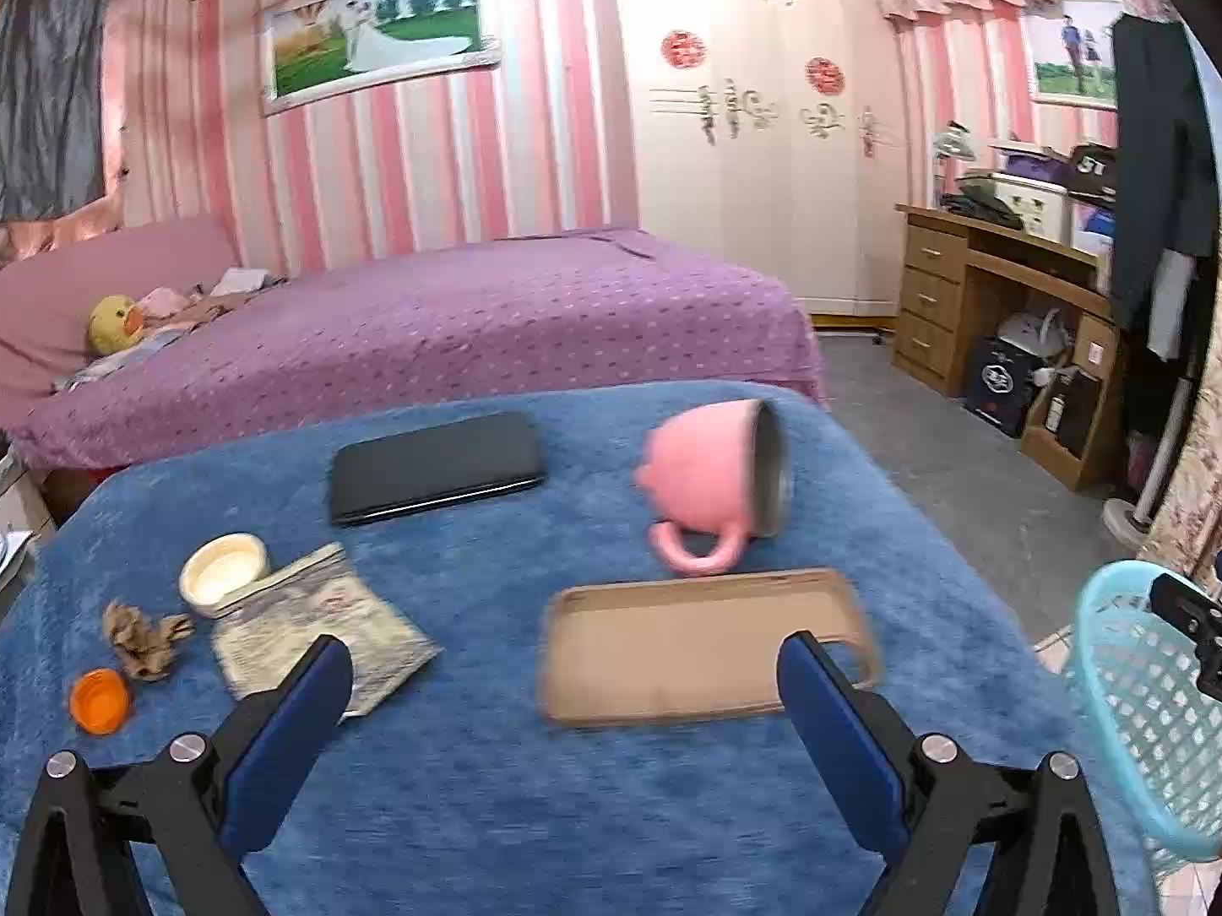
Prompt: Can you tell me which is farther away, the black phone or the small cream dish?
Response: The black phone.

Prompt: Measure longest side of the black phone. I need it in centimetres. A rough figure will do.
Response: 15 centimeters.

